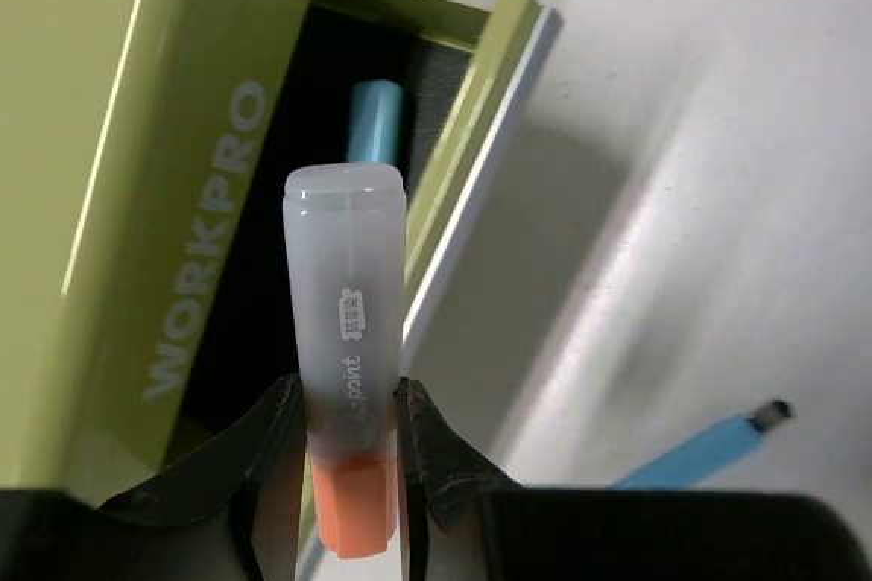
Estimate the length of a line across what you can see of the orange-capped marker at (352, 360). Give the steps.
Actual span: about 2.1 cm
Edge pixels: (298, 360), (398, 360)
Apparent span = 398 - 298 = 100 px
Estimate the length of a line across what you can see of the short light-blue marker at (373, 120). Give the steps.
Actual span: about 2.3 cm
Edge pixels: (350, 119), (402, 123)
Apparent span = sqrt((402 - 350)^2 + (123 - 119)^2) = 52 px
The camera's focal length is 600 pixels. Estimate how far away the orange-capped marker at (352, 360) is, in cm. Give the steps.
Depth = focal length * actual span / apparent span = 600 * 2.1 / 100 = 12.6 cm
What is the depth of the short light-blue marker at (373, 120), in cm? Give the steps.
Depth = focal length * actual span / apparent span = 600 * 2.3 / 52 = 26.5 cm
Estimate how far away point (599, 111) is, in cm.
30.4
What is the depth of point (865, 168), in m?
0.254
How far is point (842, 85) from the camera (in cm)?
25.6
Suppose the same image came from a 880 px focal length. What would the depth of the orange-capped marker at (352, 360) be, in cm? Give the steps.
Depth = focal length * actual span / apparent span = 880 * 2.1 / 100 = 18.5 cm
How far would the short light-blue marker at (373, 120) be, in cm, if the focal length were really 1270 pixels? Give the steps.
Depth = focal length * actual span / apparent span = 1270 * 2.3 / 52 = 56.2 cm
